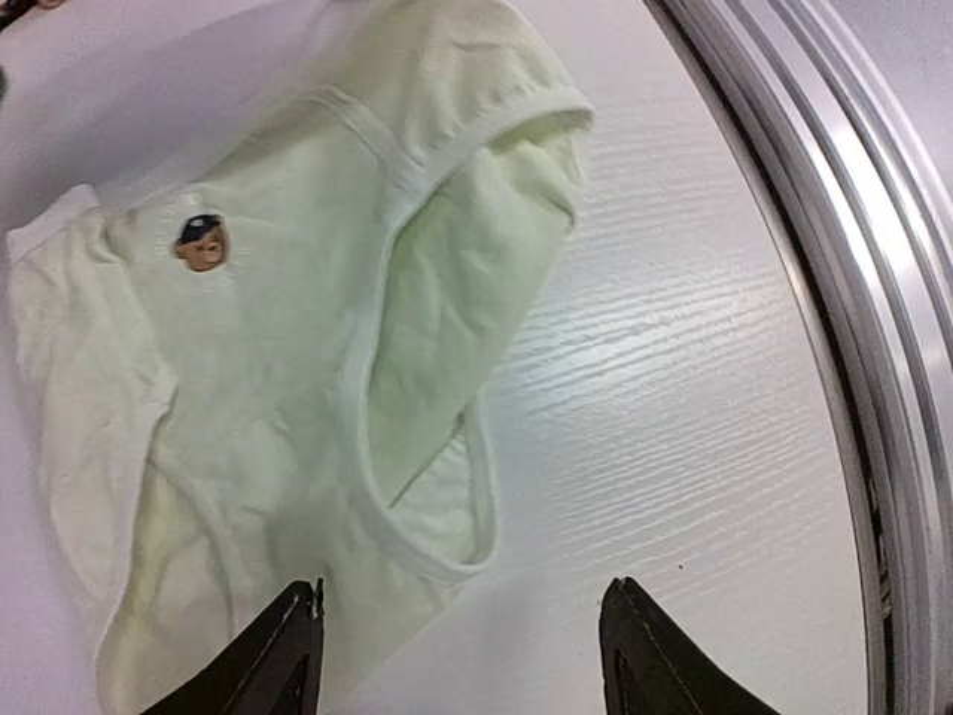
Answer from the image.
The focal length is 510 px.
Which way, up or down in its own camera frame, should the end effector shift to point directly at the garment at pixel column 259, row 350?
Answer: It has to go up to point at the garment at pixel column 259, row 350.
Project the fingertip-to-garment at pixel column 259, row 350 vector onto the approach axis: how long is it? No need to be exact.
Answer: 9 cm ahead.
Horizontal alignment with the garment at pixel column 259, row 350 requires moving which way, left or right?
Answer: Hmm, left.
